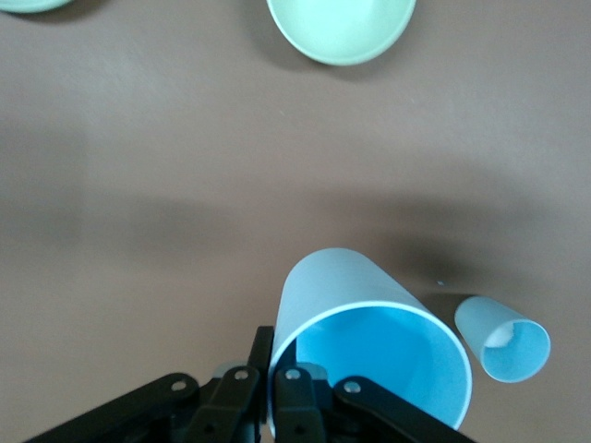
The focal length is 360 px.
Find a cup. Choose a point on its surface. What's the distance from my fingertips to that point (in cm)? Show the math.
Where the fingertips would meet: at (275, 360), depth ≈ 16.4 cm
Cup: at (508, 341), depth ≈ 42.9 cm
Forward = object depth - fingertip depth = 42.9 - 16.4 = 26.5 cm
Right of the fingertips ≈ 26.4 cm
Down from the fingertips ≈ 7.9 cm
Distance = sqrt(forward^2 + right^2 + down^2) = sqrt(26.5^2 + 26.4^2 + 7.9^2) = 38.2 cm
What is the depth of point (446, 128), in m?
0.400
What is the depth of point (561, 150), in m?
0.414
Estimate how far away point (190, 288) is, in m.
0.430
